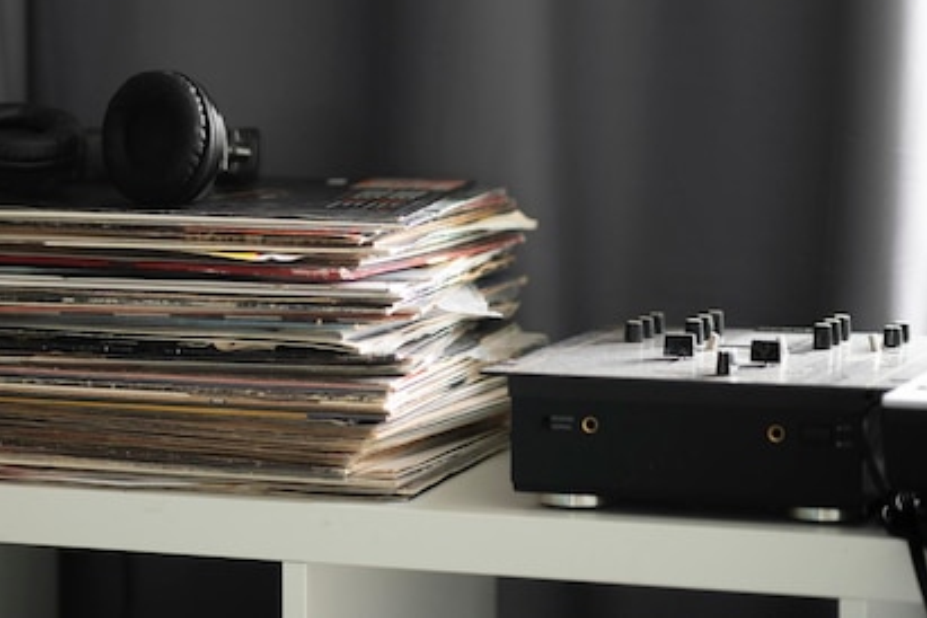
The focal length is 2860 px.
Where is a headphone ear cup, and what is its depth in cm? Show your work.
Pixel: (163, 140)
Opposite edges: (152, 73), (172, 204)
Apparent span = √((172 − 152)² + (204 − 73)²) = 133 px
True span ≈ 8.6 cm
Depth = focal length × true span / apparent span = 2860 × 8.6 / 133 = 184.9 cm
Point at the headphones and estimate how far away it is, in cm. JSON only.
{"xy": [122, 152], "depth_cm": 187.9}
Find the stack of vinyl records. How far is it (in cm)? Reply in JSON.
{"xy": [224, 337], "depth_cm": 182.3}
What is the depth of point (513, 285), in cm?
210.3
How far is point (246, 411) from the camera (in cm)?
181.8
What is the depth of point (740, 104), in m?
2.140
